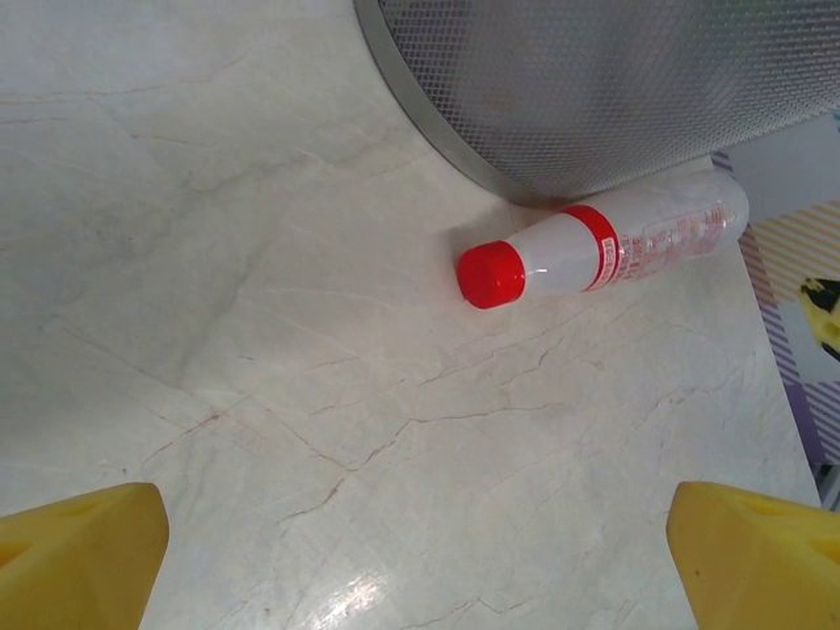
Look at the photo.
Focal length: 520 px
### How far is the bottle from the end effector fingertips?
8.4 inches in a straight line.

